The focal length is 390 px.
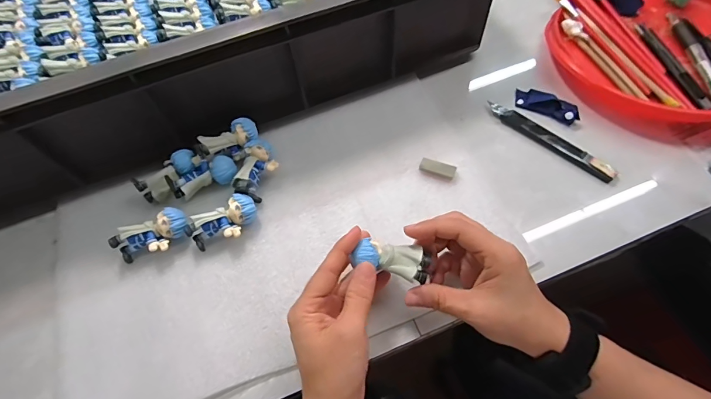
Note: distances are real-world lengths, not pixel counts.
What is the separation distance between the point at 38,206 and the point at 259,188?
22.2cm

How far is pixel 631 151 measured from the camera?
15.16 inches

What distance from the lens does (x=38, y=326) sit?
33.7 centimetres

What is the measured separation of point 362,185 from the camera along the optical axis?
0.39 metres

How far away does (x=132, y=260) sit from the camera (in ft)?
1.17

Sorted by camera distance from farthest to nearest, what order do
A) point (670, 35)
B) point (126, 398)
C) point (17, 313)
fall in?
1. point (670, 35)
2. point (17, 313)
3. point (126, 398)

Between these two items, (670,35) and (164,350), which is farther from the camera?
(670,35)

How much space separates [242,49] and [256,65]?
0.02m

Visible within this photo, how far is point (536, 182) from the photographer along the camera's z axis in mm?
382

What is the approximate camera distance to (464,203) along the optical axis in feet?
1.22

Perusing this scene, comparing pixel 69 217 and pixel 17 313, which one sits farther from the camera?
pixel 69 217

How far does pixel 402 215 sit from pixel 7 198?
0.38 meters

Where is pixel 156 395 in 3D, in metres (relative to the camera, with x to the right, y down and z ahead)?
(-0.154, 0.151, 0.299)

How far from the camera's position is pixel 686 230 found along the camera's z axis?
500mm

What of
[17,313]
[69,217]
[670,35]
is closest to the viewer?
[17,313]

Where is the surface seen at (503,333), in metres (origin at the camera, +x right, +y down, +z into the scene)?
(0.106, 0.096, 0.277)

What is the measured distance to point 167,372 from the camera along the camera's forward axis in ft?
1.02

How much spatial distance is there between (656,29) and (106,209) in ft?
2.12

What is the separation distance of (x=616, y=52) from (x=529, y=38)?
9.5 centimetres

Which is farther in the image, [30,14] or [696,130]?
[30,14]

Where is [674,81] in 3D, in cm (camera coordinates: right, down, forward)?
(34.0, -12.6, 41.2)

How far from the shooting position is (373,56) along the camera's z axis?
40.5 cm

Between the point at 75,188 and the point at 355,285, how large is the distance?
1.021 ft
